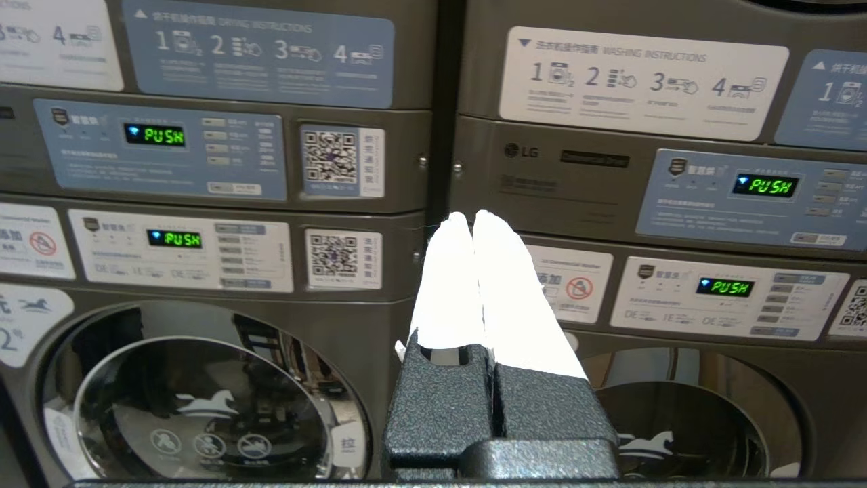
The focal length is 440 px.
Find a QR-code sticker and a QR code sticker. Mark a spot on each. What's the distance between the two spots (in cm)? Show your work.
QR-code sticker: at (344, 253), depth ≈ 59.6 cm
QR code sticker: at (329, 146), depth ≈ 53.4 cm
Offset in the image plane ≈ 12.9 cm
Depth offset = 59.6 − 53.4 = 6.2 cm
Straight-line distance = √(offset in the image plane² + depth offset²) = √(12.9² + 6.2²) = 14.3 cm
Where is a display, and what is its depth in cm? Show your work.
Pixel: (763, 185)
Opposite edges: (735, 183), (795, 187)
Size in pixels = √((795 − 735)² + (187 − 183)²) = 60 px
Real size ≈ 7.0 cm
Distance from the camera = focal length × real size / size in pixels = 440 × 7.0 / 60 = 51.3 cm
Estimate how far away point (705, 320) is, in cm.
58.5
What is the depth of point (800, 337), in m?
0.597
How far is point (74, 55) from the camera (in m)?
0.482
